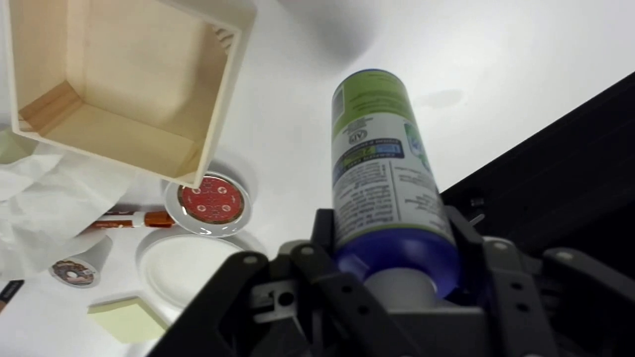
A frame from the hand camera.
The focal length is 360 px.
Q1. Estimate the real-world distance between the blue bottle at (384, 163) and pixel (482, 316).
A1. The distance from the blue bottle at (384, 163) to pixel (482, 316) is 0.08 m.

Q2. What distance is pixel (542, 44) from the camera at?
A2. The distance from the camera to pixel (542, 44) is 0.28 m.

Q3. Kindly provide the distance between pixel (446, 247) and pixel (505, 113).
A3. Pixel (446, 247) and pixel (505, 113) are 0.23 m apart.

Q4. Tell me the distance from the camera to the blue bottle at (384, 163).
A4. The distance between the lens and the blue bottle at (384, 163) is 0.15 m.

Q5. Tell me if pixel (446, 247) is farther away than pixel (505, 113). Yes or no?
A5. no

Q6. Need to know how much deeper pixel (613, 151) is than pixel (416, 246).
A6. Taking pixel (416, 246) as the reference, pixel (613, 151) is farther away by 1.04 m.

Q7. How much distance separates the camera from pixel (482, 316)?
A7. Relative to the camera, pixel (482, 316) sits at a depth of 0.09 m.

